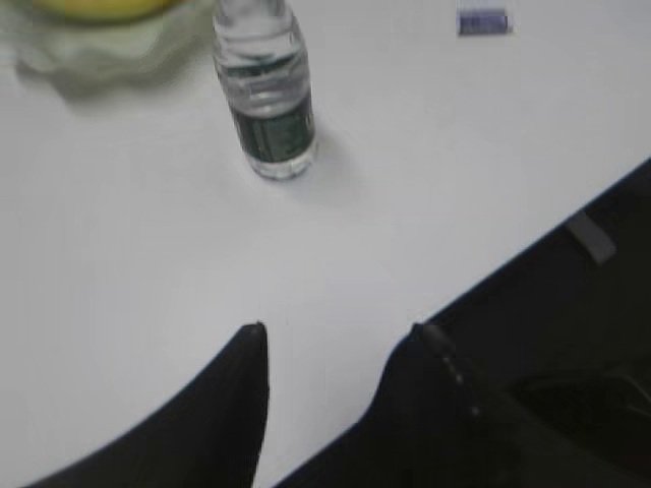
how much do i slide the jaws over and up or down so they're lined up on the bottle
In cm, please. Answer: Left 4.1 centimeters, up 6.5 centimeters.
